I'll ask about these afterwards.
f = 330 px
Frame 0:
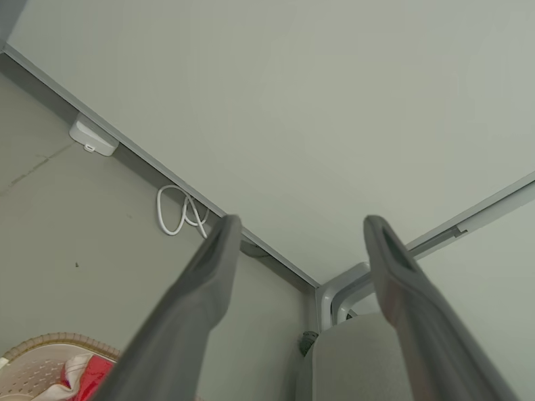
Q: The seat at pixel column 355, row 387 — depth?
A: 22.6 inches.
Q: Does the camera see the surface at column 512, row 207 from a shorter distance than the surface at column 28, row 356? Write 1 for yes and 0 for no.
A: 0
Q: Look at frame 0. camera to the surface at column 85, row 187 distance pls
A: 27.8 inches.
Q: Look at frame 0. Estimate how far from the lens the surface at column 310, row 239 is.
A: 34.2 inches.
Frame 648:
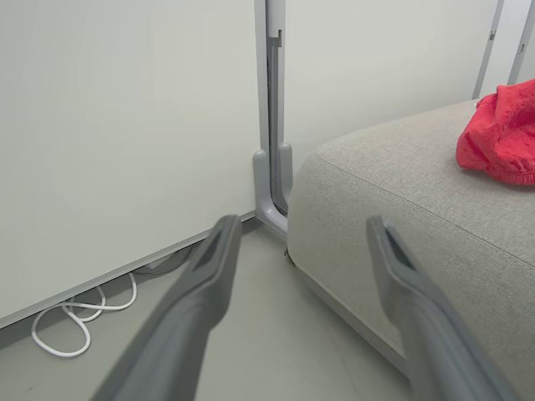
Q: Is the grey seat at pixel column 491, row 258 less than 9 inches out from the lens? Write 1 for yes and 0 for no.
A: 0
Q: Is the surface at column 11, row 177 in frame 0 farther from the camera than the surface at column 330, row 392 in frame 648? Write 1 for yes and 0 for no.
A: 1
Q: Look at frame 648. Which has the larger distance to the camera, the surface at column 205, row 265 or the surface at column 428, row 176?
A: The surface at column 428, row 176.
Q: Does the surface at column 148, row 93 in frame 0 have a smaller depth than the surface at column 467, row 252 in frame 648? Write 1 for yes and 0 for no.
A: 0
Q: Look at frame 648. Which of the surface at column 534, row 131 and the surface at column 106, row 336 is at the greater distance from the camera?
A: The surface at column 106, row 336.
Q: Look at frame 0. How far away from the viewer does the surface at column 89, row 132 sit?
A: 29.7 inches.
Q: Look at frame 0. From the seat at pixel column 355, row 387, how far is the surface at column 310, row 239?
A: 14.9 inches.
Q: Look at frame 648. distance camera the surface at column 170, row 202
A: 28.4 inches.
